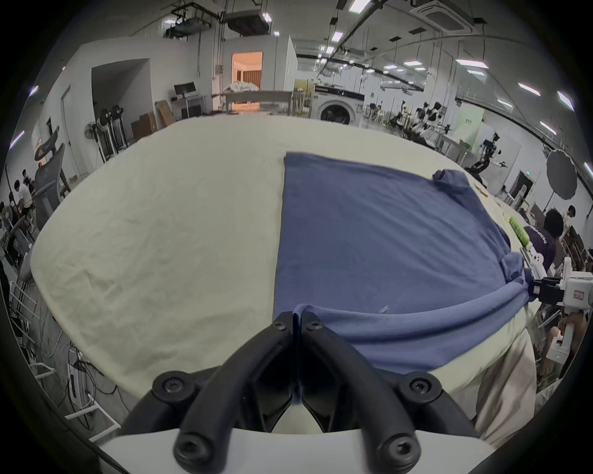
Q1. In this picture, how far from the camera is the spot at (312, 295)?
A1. around 15.7 centimeters

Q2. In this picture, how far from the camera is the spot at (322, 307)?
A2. around 14.9 centimeters

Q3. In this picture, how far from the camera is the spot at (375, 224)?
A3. around 23.7 centimeters

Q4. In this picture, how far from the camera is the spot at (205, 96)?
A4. around 414.0 centimeters

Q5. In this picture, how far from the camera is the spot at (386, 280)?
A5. around 17.3 centimeters

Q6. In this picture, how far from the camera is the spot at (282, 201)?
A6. around 25.2 centimeters

